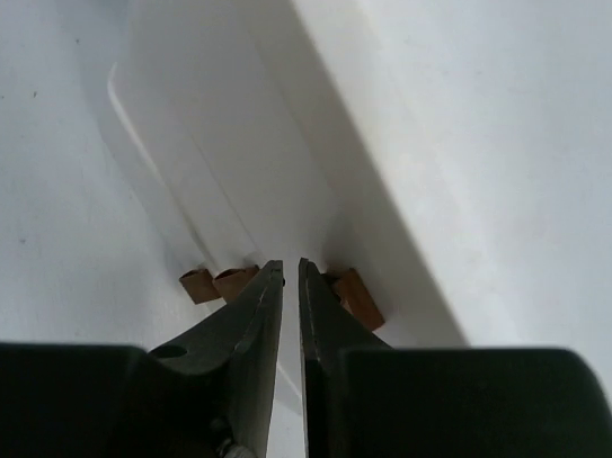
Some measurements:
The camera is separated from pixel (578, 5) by 6.0 inches.
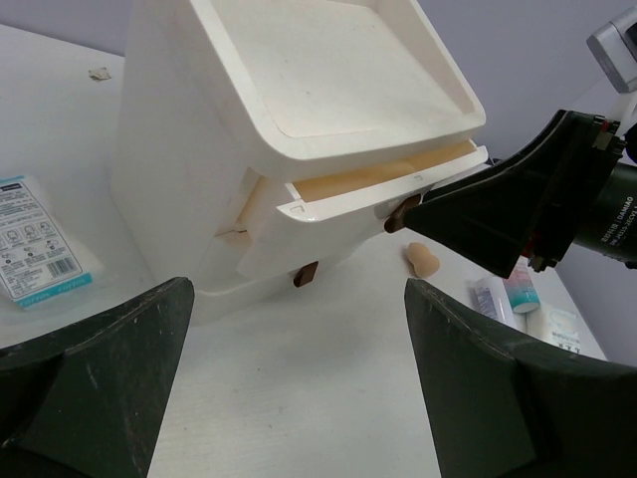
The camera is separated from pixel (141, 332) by 4.2 inches.
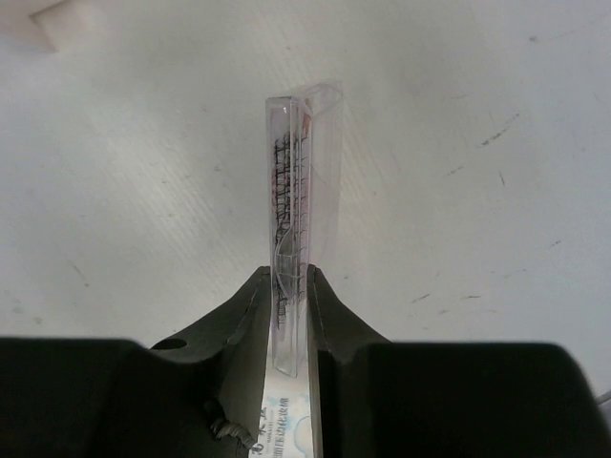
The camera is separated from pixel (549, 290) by 12.3 inches.
